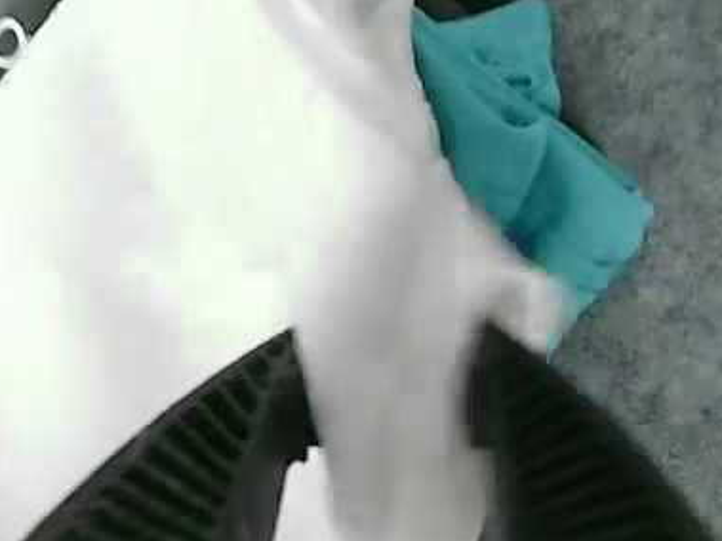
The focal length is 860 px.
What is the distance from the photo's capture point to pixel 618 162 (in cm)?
21.6

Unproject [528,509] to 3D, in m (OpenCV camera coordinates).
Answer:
(0.018, 0.026, 0.094)

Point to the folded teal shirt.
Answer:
(536, 180)

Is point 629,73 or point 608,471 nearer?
point 608,471

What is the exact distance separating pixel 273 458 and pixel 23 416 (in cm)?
9.6

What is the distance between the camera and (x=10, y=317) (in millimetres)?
186

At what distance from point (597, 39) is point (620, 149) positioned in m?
0.028

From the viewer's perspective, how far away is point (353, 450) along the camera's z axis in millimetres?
136

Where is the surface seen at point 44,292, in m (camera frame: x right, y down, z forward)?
(-0.067, 0.005, 0.182)

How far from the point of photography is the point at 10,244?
18.3cm

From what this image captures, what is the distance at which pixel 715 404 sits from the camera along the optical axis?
0.706 feet

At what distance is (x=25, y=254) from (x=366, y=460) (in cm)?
9.1

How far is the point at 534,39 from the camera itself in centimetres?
19.6

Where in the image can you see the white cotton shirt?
[138,197]

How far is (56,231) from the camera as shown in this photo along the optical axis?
17.9 cm

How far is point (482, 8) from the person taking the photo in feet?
0.718

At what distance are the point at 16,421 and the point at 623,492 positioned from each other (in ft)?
0.453

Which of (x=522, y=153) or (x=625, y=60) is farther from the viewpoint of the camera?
(x=625, y=60)

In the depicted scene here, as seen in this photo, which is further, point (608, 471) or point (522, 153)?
point (522, 153)
